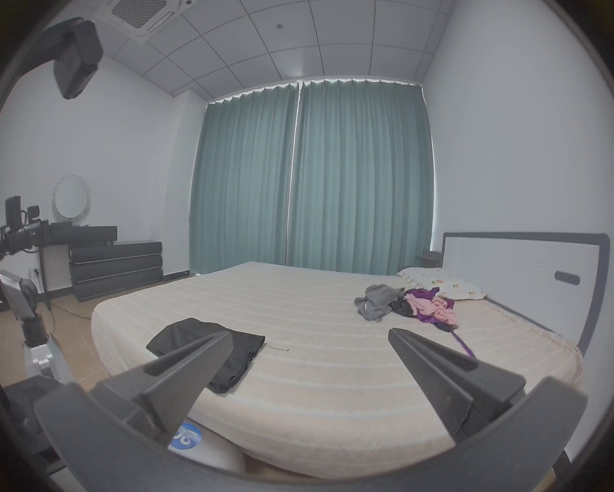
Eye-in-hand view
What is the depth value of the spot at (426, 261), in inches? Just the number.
66.1
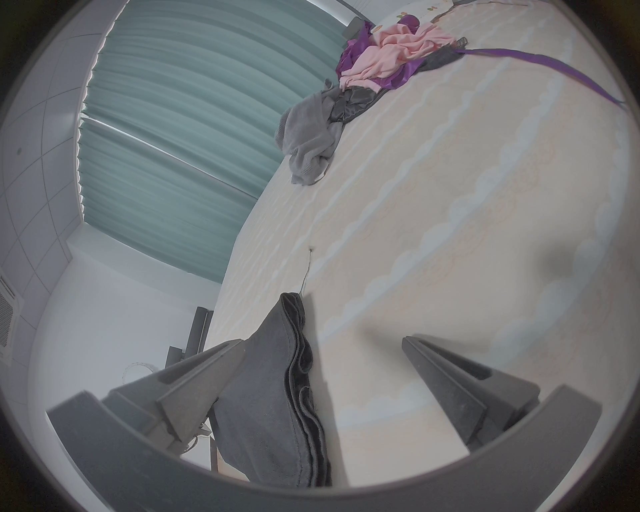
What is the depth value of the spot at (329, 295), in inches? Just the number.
6.6
